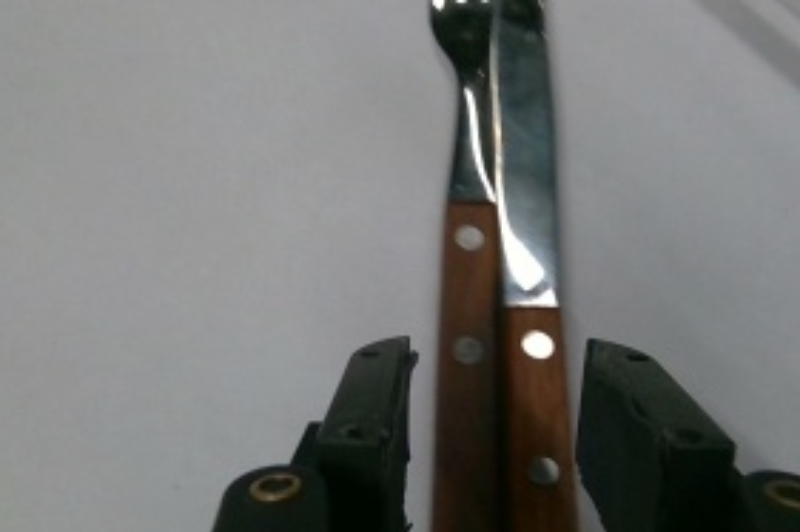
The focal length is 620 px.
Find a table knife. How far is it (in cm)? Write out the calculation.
Location: (530, 428)
Opposite edges: (499, 344), (562, 339)
Size in the image = sqrt((562 - 499)^2 + (344 - 339)^2) = 63 px
Actual size: about 1.4 cm
Depth = focal length * actual size / size in the image = 620 * 1.4 / 63 = 13.8 cm
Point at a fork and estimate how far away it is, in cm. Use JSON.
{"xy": [468, 428], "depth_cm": 13.7}
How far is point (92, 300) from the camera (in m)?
0.16
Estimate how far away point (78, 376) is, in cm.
15.1
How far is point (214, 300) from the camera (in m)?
0.15
